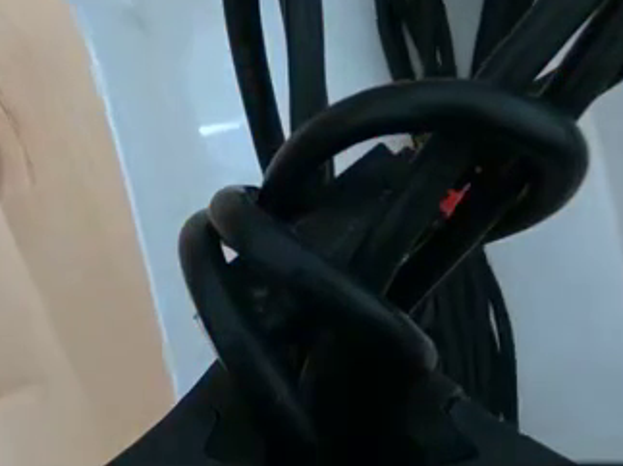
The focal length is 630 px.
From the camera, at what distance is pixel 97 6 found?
188 mm

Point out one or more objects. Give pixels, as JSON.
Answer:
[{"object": "black cable", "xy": [388, 210]}]

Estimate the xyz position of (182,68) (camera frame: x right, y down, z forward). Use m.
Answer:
(-0.040, -0.051, 0.189)

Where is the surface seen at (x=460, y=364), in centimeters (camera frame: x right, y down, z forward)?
(4.1, 3.7, 18.1)

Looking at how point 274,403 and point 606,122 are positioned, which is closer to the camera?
point 274,403

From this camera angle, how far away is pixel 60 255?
18.8cm

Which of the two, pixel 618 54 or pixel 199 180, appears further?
pixel 199 180

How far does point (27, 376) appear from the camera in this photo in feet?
0.619

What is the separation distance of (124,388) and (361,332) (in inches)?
5.38

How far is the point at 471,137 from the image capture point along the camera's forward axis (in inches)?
2.90

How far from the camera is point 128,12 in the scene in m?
0.188

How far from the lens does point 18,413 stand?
0.189m

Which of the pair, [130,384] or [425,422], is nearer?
[425,422]

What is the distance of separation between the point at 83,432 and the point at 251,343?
0.142 metres

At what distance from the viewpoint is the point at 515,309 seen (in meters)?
0.194

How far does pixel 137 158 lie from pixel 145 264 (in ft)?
0.108

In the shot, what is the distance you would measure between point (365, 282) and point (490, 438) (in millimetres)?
22

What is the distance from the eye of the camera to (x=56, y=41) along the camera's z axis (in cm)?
18.8
